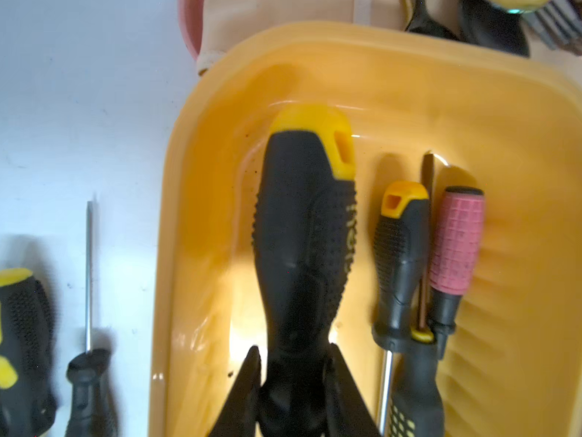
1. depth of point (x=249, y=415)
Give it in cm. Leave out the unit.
6.7
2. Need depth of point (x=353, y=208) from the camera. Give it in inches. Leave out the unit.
3.1
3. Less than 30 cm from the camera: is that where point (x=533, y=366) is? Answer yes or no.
yes
